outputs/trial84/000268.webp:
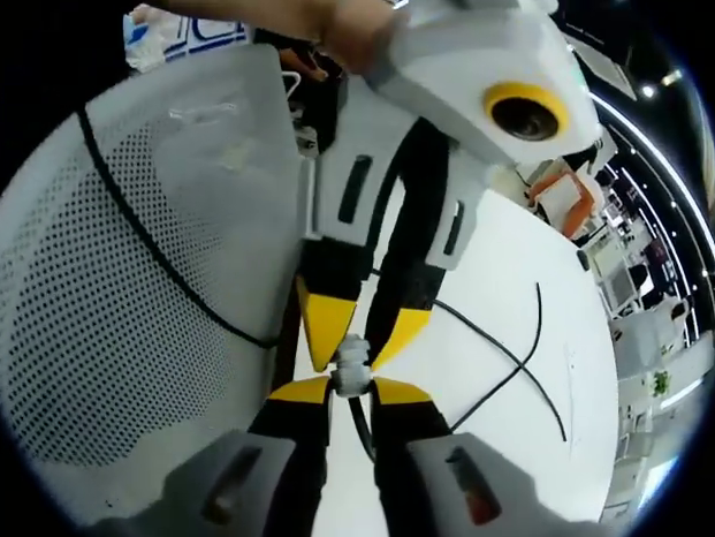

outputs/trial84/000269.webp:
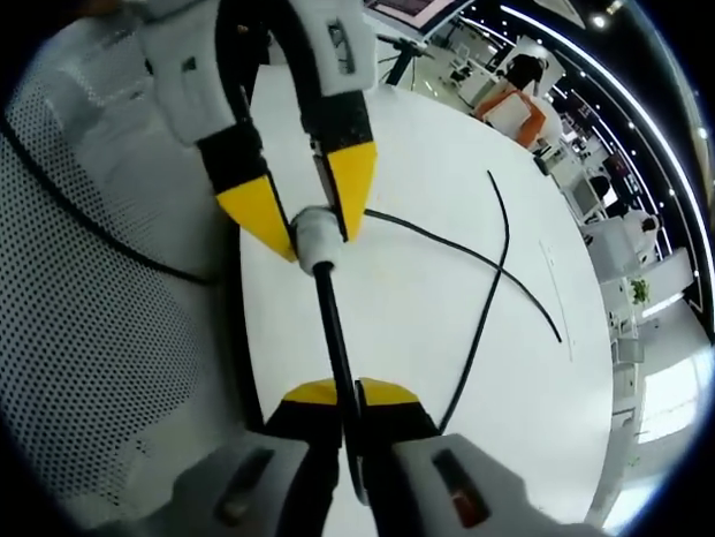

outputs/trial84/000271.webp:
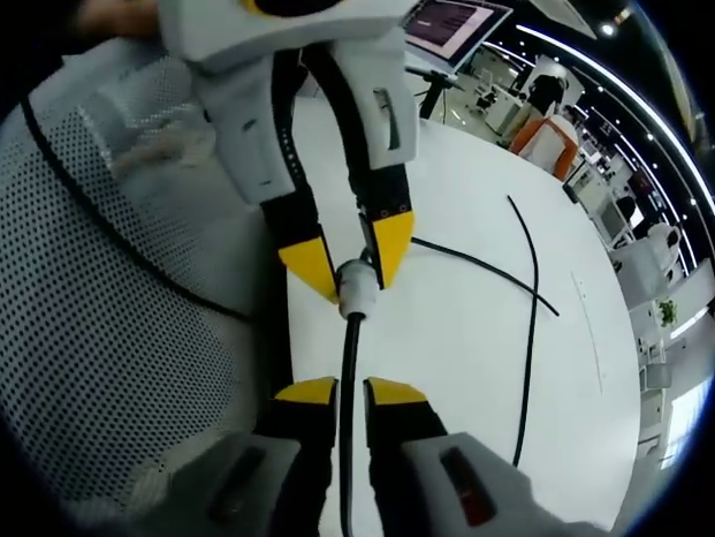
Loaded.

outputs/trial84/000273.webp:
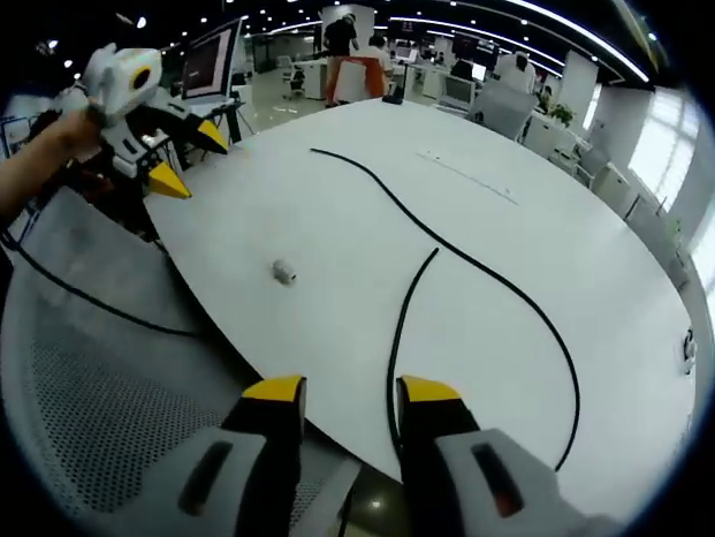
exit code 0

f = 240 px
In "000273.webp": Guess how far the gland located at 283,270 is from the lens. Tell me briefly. Maybe 30.2 cm.
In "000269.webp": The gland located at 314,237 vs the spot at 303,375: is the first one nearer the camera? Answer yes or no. yes
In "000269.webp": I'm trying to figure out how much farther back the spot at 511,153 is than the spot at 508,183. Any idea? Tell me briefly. The spot at 511,153 is 13.8 cm farther back.
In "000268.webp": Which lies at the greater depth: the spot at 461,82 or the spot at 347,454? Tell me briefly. The spot at 347,454 sits farther back.
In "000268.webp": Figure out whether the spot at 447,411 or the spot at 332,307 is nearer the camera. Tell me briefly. The spot at 332,307, by the look of it.
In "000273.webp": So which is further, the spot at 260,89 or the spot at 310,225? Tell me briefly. Probably the spot at 260,89.
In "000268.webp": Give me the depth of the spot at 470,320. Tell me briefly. I'd estimate 32.3 cm.
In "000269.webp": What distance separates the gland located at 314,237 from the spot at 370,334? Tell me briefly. roughly 13.7 cm
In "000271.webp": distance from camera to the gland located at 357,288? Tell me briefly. The camera is 11.9 cm from the gland located at 357,288.
